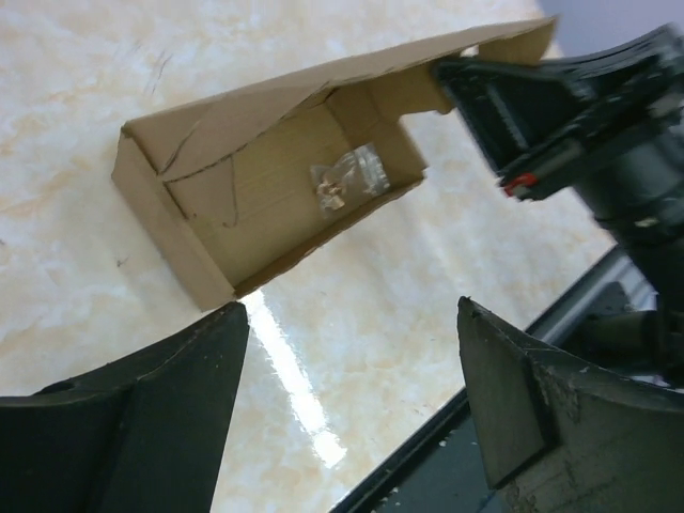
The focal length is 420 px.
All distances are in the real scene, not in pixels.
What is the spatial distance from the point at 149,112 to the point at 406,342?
0.800 ft

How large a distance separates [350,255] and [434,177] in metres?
0.126

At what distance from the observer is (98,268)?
23.1cm

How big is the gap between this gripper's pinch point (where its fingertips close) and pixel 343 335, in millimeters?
156

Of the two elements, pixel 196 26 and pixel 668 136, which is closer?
pixel 668 136

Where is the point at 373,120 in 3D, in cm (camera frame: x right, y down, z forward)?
(2.0, -10.4, 31.8)

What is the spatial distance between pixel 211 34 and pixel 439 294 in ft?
0.882

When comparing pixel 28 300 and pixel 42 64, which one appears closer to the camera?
pixel 28 300

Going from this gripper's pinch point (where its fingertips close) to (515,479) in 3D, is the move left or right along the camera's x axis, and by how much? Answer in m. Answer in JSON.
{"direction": "right", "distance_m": 0.037}

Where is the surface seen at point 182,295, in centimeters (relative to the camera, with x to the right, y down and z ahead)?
(-9.9, 2.3, 25.1)

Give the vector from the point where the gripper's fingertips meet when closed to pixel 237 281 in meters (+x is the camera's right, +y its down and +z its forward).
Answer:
(-0.072, -0.003, 0.120)

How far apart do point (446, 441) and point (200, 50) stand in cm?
34.3

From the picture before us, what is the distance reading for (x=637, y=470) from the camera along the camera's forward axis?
0.057 meters

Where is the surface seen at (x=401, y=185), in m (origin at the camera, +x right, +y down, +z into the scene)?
(0.042, -0.057, 0.329)

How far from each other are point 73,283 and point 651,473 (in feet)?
0.831

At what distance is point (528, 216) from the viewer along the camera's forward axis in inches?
17.62

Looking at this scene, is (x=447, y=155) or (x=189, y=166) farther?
(x=447, y=155)

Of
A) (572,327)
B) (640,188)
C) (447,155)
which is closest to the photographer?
(640,188)

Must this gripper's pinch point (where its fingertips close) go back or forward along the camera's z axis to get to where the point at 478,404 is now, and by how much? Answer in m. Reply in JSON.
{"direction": "back", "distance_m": 0.027}

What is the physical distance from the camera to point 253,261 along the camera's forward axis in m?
0.278

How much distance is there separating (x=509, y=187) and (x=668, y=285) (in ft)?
0.343

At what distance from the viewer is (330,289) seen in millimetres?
304

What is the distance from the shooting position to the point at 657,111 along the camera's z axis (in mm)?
183

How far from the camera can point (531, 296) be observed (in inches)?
16.54

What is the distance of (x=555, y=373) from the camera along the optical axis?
8.1 cm

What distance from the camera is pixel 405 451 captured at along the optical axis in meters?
0.306

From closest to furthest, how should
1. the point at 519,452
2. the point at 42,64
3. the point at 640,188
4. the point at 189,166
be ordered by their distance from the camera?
1. the point at 519,452
2. the point at 189,166
3. the point at 640,188
4. the point at 42,64
